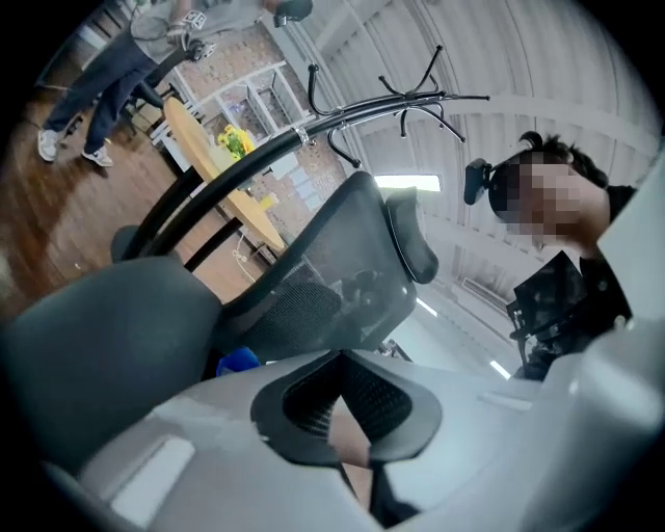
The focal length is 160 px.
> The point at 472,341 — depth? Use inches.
89.7
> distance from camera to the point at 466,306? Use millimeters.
2126
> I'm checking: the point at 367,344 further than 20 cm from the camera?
yes
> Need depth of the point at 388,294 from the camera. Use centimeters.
43.3
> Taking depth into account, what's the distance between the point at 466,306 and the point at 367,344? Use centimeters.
270.4
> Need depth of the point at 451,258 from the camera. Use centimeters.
212.5
